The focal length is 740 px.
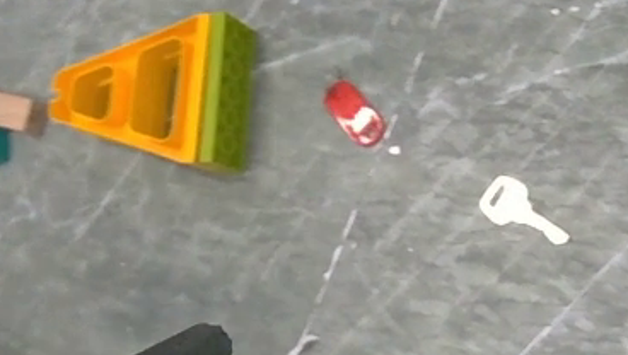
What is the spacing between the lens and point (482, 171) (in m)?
0.415

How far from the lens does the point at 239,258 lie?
486mm

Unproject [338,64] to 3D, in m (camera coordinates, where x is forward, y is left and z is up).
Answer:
(0.479, -0.017, 0.070)

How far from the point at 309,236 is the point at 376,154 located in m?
0.065

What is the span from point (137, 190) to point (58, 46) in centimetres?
14.0

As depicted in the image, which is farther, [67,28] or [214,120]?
[67,28]

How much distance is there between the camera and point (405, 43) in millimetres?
458

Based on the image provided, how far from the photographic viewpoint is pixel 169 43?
513 millimetres

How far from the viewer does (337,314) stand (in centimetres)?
44.2

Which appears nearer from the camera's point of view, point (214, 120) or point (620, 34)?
point (620, 34)

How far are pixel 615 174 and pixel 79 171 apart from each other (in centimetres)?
37.6

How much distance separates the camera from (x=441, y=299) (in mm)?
410

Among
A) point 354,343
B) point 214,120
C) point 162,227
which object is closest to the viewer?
point 354,343

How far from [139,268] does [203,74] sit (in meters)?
0.139

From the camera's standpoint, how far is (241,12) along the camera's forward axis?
0.526 metres

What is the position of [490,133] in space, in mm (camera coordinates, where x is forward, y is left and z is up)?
(417, -101, 25)

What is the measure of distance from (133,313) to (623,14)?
0.362 m

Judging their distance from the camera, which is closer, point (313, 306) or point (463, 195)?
point (463, 195)

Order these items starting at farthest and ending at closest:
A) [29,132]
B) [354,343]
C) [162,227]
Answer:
[29,132]
[162,227]
[354,343]

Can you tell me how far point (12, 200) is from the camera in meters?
0.599

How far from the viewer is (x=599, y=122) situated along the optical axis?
0.386 m

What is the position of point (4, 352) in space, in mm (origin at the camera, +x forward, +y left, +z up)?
(572, 217, -127)

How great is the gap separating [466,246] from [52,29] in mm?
372
